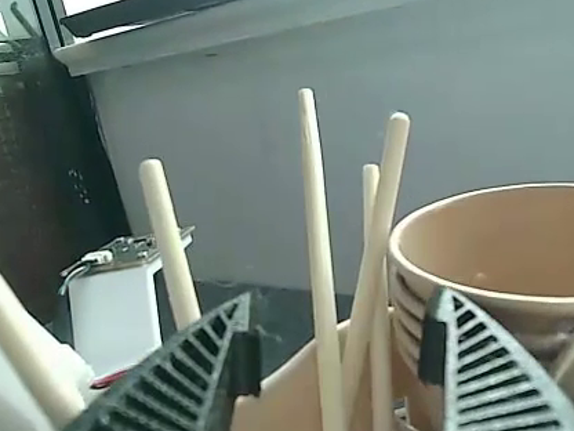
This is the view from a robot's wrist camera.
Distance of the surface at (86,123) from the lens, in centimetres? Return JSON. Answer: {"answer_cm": 81.9}
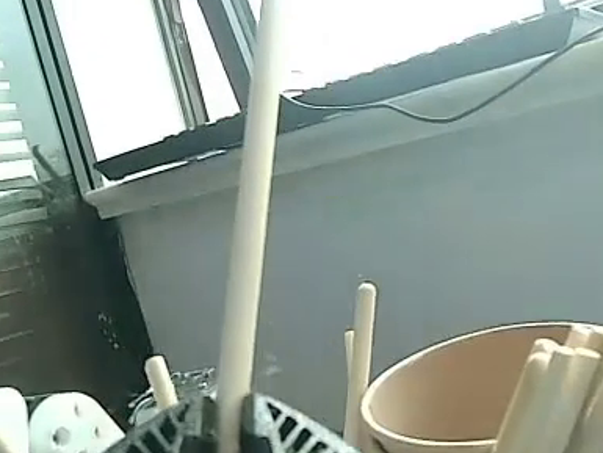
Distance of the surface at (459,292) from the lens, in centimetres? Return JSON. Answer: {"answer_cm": 59.0}
